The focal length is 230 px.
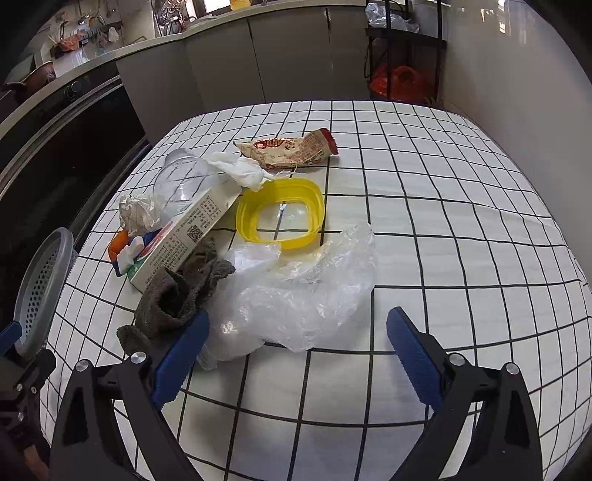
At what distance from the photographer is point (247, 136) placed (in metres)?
0.323

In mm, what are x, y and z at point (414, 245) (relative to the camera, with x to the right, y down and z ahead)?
(96, -6, 169)

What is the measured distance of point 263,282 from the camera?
0.444ft

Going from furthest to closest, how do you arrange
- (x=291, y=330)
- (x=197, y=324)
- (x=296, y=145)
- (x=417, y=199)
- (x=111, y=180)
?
(x=111, y=180), (x=296, y=145), (x=417, y=199), (x=291, y=330), (x=197, y=324)

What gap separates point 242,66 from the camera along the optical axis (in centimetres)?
82.4

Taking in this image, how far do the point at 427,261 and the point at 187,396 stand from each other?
8.08 inches

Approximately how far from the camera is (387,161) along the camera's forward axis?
240 mm

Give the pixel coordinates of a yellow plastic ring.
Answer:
(281, 211)

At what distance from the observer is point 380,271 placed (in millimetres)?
161

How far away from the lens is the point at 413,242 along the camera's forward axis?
17.1cm

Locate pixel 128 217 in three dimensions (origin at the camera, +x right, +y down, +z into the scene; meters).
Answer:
(-0.174, -0.037, 0.187)

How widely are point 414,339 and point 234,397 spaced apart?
0.112m

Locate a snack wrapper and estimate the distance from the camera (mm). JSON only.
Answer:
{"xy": [289, 148], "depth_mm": 251}

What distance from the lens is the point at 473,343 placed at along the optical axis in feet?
0.380

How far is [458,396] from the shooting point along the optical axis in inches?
1.82

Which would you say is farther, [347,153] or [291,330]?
[347,153]

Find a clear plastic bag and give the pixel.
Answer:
[296, 292]

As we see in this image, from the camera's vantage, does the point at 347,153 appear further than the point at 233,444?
Yes

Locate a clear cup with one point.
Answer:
(185, 185)

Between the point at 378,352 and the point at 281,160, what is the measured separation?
21.9 centimetres

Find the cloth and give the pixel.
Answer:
(166, 302)

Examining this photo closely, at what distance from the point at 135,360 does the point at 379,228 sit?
0.188 meters
